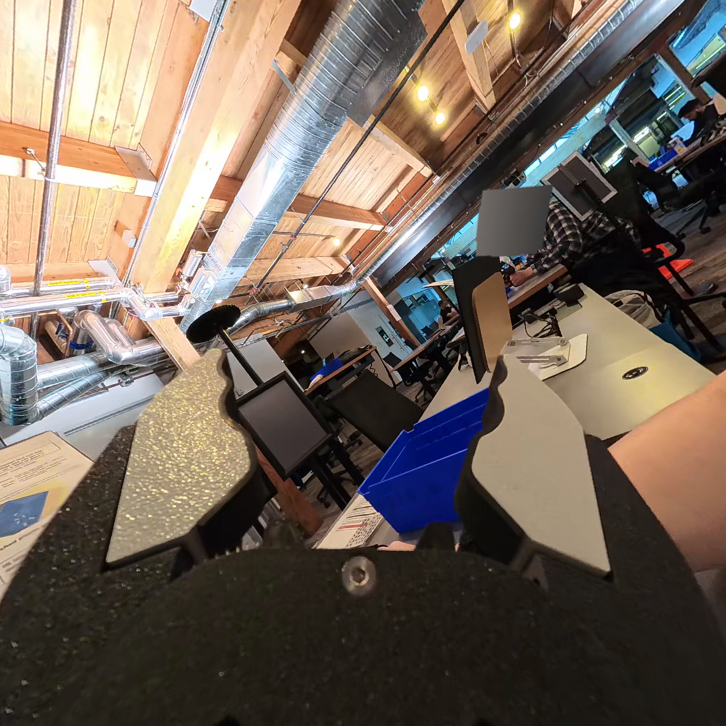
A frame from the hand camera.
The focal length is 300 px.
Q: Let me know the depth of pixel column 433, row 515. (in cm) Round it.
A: I'd estimate 48 cm.
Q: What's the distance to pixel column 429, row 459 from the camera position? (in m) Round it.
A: It's roughly 0.67 m from the lens.
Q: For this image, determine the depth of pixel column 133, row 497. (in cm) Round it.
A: Maybe 6 cm.
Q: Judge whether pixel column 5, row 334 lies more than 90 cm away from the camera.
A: Yes.
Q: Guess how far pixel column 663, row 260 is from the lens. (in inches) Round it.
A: Somewhere near 71 in.
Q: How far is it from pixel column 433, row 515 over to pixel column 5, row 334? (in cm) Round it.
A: About 304 cm.
